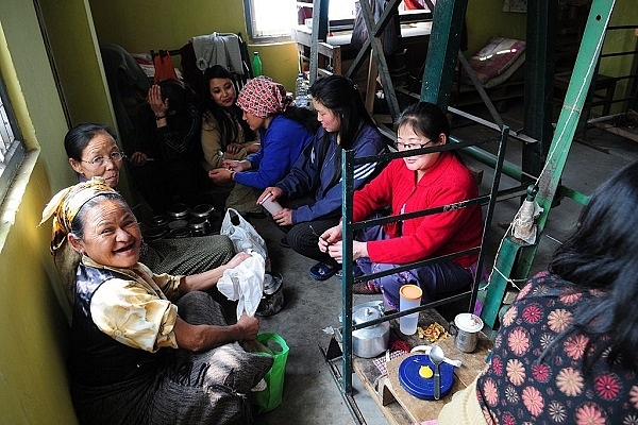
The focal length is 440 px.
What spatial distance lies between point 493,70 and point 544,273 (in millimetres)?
5871

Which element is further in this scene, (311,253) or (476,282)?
(311,253)

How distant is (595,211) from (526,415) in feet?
1.57

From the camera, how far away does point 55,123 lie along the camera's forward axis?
7.76 ft

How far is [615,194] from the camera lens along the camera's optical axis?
0.84 m

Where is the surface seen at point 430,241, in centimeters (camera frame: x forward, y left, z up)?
(212, -54, -14)

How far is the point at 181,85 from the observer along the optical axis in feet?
12.5

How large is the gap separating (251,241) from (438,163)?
1.31 meters

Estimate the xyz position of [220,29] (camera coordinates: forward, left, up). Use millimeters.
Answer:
(5320, 1191, 2222)

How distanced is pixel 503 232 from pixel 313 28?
8.39ft

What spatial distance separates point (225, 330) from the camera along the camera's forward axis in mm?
1900

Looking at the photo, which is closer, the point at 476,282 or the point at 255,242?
the point at 476,282

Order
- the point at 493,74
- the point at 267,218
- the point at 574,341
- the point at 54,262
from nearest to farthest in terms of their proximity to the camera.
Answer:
the point at 574,341
the point at 54,262
the point at 267,218
the point at 493,74

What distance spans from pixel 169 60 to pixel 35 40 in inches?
83.0

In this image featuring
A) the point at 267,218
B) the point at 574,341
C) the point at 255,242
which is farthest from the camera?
the point at 267,218

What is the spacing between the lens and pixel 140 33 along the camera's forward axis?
505 centimetres

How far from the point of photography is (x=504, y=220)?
3.79m

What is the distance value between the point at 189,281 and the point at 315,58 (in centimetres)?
272

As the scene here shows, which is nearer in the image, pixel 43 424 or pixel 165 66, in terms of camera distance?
pixel 43 424

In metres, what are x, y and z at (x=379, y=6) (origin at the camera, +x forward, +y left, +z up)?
(4.45, -0.61, 2.08)

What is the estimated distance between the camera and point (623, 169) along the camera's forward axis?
34.2 inches

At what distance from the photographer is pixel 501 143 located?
1.76m

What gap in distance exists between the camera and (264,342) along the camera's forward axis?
87.7 inches
